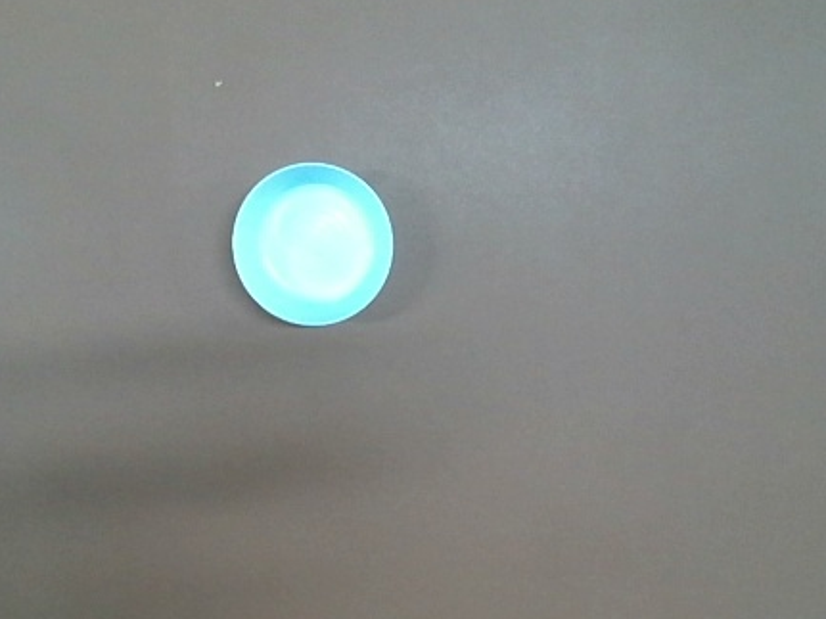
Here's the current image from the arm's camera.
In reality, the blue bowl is 12 cm wide.
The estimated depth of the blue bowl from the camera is 58 cm.
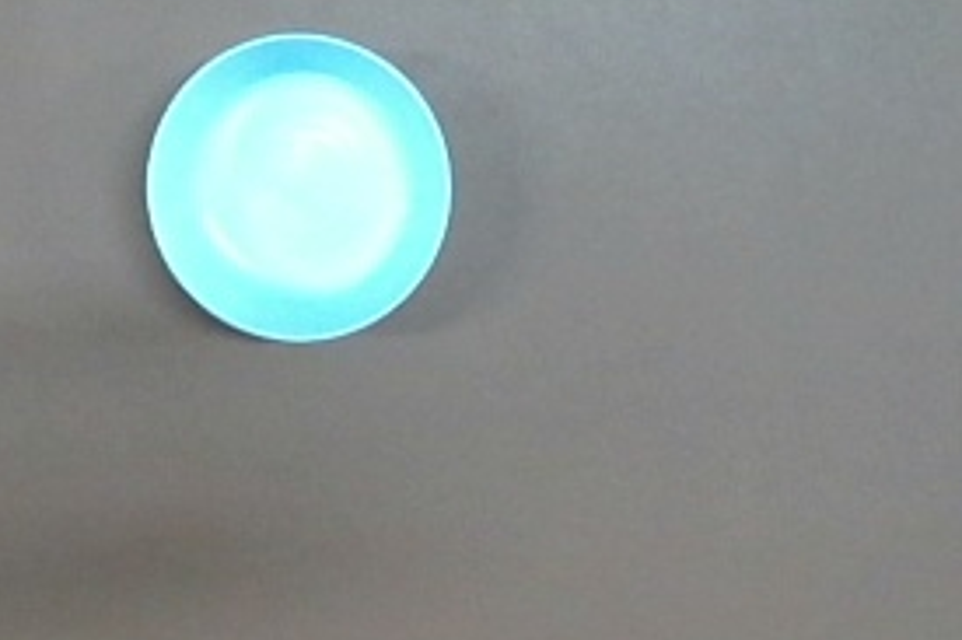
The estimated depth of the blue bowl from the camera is 56 cm.
